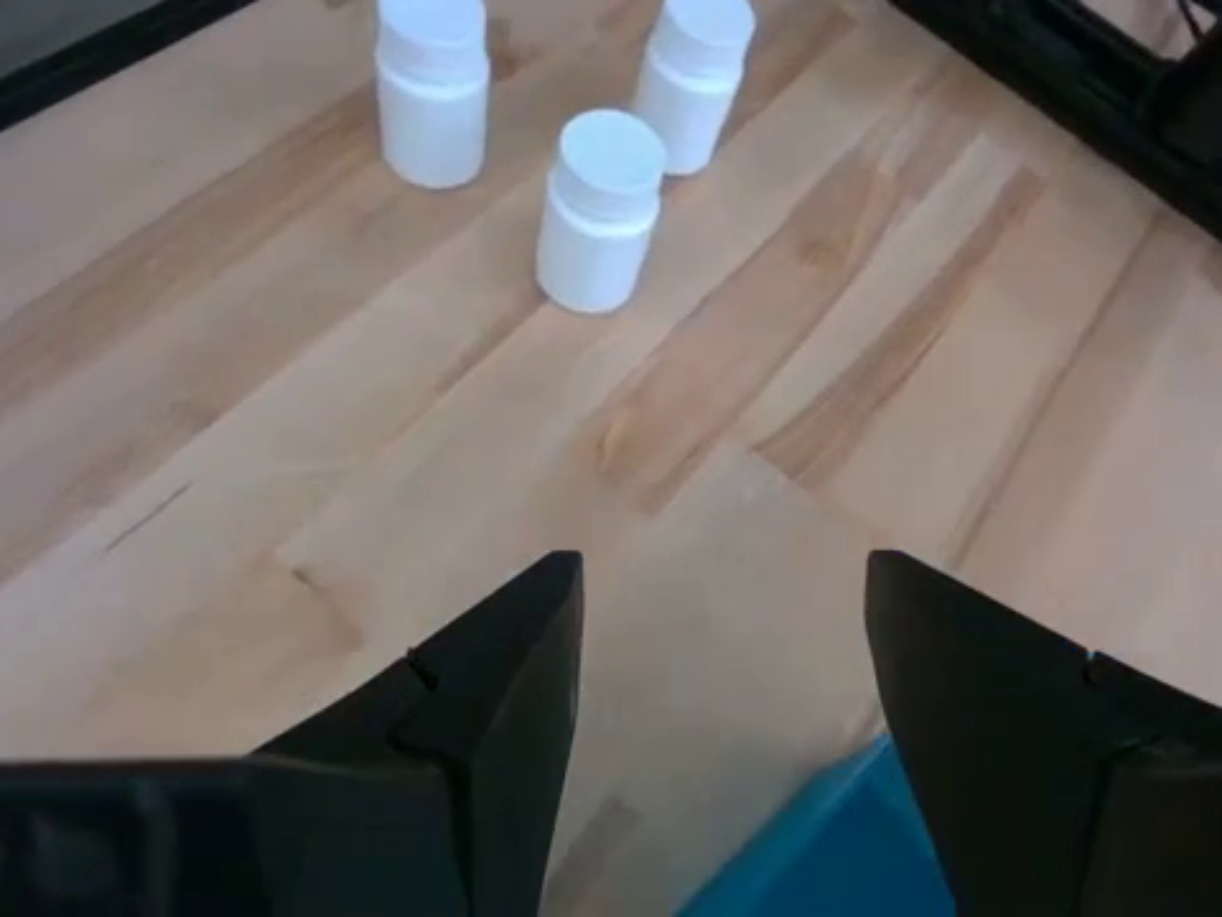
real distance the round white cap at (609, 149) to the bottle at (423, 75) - 74 mm.
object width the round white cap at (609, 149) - 35 mm.
